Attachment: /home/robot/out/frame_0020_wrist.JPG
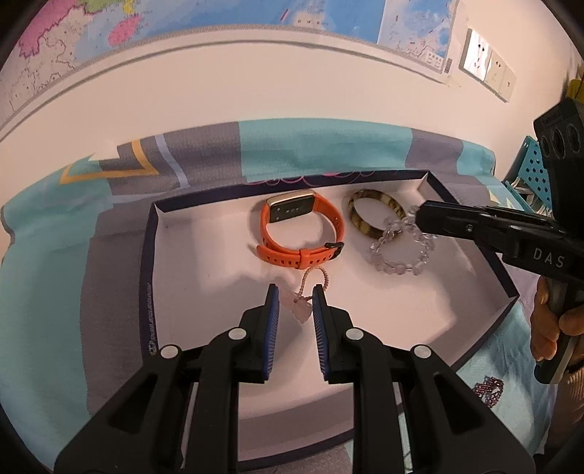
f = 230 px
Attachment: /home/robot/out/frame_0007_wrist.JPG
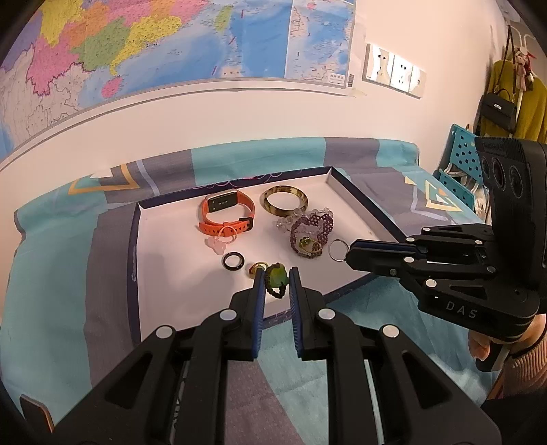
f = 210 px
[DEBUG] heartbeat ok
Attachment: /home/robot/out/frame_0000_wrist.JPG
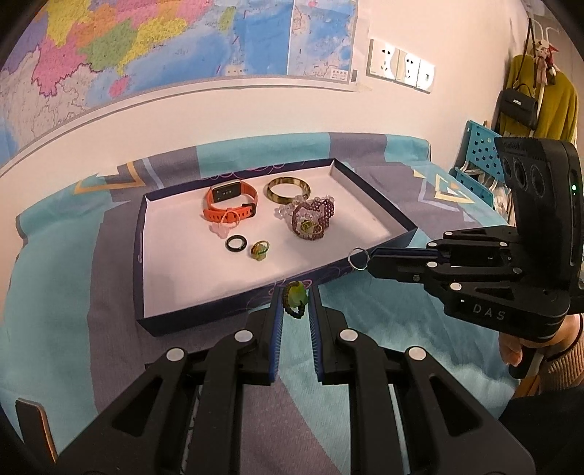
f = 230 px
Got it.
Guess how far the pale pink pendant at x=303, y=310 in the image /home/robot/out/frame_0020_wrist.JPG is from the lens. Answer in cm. Around 14.2 centimeters.
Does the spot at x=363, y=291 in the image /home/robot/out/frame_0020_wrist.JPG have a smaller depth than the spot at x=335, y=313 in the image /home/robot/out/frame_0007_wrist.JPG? No.
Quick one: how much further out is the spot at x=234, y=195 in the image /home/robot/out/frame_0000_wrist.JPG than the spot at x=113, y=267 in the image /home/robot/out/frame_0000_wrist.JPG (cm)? Around 10.6 centimeters.
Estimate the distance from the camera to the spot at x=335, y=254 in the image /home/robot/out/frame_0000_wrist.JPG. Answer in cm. Around 24.0 centimeters.
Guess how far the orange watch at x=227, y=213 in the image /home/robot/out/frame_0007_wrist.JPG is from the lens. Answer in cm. Around 26.7 centimeters.
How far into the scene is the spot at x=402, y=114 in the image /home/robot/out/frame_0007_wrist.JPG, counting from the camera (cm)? Around 44.0 centimeters.
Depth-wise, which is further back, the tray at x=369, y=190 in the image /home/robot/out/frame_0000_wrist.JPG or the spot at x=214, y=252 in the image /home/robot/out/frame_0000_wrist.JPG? The tray at x=369, y=190 in the image /home/robot/out/frame_0000_wrist.JPG.
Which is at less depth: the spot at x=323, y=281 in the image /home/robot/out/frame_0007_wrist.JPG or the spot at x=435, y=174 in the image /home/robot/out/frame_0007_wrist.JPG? The spot at x=323, y=281 in the image /home/robot/out/frame_0007_wrist.JPG.
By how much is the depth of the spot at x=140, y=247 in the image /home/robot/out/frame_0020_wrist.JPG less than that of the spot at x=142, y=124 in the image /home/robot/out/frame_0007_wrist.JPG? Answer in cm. 9.6 centimeters.
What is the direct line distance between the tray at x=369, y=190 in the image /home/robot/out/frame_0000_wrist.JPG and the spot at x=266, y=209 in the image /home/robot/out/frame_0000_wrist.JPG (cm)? Around 14.7 centimeters.
